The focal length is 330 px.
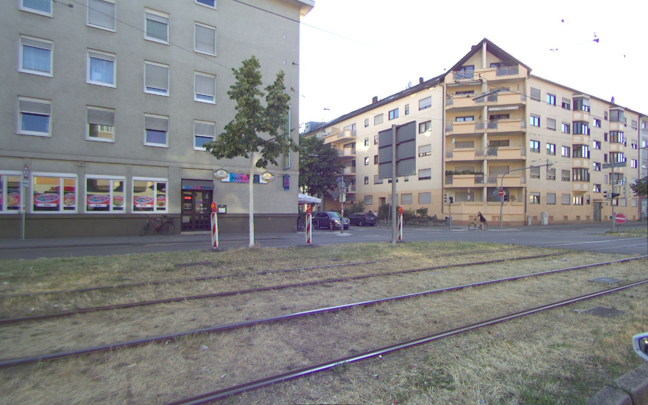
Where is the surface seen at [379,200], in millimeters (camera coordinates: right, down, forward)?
(7677, -539, 47737)

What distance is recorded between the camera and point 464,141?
37715 mm

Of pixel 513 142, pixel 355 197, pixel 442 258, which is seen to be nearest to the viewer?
pixel 442 258

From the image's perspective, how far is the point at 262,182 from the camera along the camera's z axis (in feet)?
69.1

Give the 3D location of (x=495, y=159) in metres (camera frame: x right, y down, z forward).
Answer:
(18.74, -4.83, 36.83)

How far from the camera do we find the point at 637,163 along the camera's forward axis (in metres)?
51.3

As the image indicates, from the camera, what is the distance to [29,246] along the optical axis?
1251 centimetres

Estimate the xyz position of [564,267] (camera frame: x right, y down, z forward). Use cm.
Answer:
(568, 143, 792)

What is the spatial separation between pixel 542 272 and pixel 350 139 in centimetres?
4698

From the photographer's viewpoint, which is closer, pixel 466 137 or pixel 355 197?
pixel 466 137

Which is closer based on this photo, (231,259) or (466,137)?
(231,259)

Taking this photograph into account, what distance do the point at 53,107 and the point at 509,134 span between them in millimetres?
39132

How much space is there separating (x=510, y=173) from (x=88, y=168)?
35726mm

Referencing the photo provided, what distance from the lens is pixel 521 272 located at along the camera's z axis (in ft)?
23.1

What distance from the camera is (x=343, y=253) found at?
31.5 ft

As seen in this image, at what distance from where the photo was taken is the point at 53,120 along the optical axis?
51.5ft

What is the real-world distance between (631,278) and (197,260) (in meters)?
9.46

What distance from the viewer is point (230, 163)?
2004cm

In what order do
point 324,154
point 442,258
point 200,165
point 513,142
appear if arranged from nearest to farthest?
point 442,258, point 200,165, point 513,142, point 324,154

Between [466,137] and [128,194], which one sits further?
[466,137]

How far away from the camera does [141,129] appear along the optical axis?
17657 mm

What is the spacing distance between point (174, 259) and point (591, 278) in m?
9.19

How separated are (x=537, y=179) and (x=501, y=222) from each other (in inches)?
305
